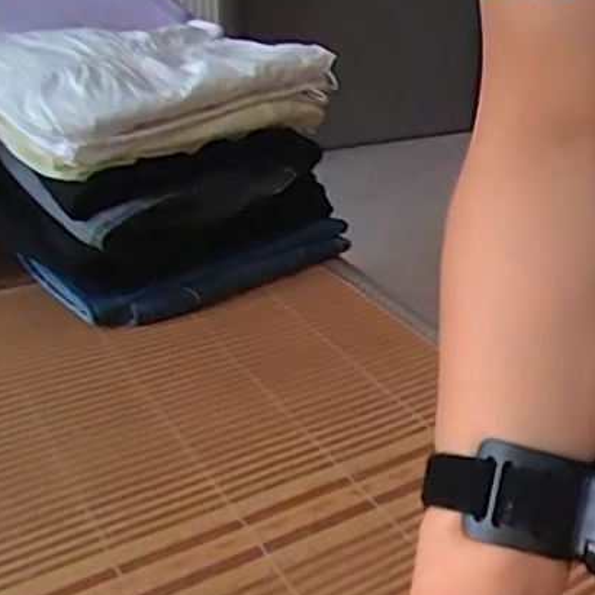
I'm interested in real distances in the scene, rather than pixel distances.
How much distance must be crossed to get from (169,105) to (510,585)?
1.684 ft

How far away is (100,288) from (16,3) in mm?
359

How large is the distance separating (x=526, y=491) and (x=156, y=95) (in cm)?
50.8

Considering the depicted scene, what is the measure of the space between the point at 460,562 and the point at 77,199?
19.81 inches

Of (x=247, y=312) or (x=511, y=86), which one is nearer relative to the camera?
(x=511, y=86)

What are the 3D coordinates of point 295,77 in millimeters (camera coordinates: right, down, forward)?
(-2, -201, 761)

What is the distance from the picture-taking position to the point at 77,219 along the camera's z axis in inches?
27.49

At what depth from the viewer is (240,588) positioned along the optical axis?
1.541 ft

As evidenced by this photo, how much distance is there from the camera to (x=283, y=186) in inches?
31.22

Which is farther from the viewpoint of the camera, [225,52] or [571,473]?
[225,52]

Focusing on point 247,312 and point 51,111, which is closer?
point 51,111

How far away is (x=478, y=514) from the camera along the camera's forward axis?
288 millimetres

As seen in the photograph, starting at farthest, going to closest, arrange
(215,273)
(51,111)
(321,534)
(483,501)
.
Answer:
(215,273)
(51,111)
(321,534)
(483,501)

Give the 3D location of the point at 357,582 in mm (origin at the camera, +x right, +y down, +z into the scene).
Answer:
(34, 162, 475)

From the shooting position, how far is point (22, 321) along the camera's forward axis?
837 mm

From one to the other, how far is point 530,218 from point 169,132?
458 millimetres

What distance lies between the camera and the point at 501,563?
285 millimetres

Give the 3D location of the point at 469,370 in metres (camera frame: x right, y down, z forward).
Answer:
(0.065, 0.028, 0.314)

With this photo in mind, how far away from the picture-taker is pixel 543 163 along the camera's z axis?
314 mm

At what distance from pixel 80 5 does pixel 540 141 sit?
74.8 cm

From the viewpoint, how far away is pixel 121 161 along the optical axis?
27.60 inches

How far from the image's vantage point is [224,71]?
0.733 m

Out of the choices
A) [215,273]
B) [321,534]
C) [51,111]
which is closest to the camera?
[321,534]
